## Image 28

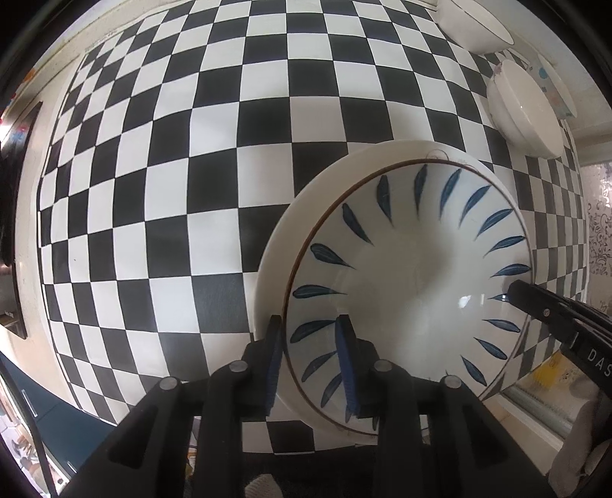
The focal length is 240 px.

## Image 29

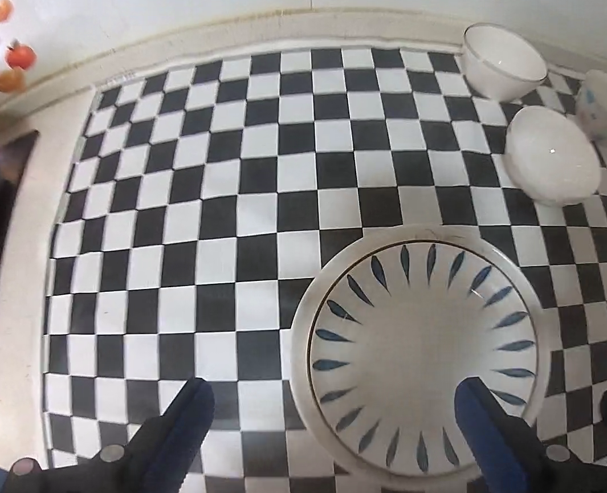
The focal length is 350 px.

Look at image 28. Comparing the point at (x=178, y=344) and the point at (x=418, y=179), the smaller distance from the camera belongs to the point at (x=418, y=179).
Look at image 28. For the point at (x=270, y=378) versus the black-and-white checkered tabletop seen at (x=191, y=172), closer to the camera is the point at (x=270, y=378).
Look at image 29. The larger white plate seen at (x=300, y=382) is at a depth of 23 centimeters.
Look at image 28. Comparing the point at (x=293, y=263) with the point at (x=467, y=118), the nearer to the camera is the point at (x=293, y=263).
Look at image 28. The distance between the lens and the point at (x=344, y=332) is 10 centimeters.
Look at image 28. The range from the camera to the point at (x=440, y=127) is 15 centimeters.
